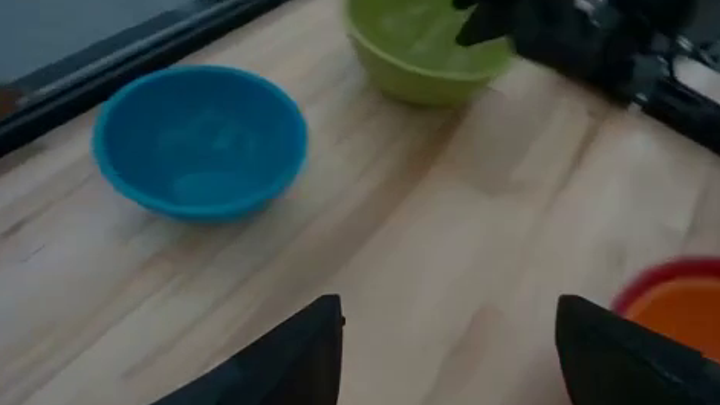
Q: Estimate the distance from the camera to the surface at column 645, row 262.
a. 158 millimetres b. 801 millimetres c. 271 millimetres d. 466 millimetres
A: d
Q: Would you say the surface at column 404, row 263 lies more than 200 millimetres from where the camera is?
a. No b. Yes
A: b
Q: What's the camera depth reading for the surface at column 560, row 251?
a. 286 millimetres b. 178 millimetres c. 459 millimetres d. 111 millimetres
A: c
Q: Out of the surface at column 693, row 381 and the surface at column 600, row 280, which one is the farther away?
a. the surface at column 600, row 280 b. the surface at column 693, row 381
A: a
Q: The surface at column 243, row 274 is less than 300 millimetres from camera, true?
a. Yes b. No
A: b
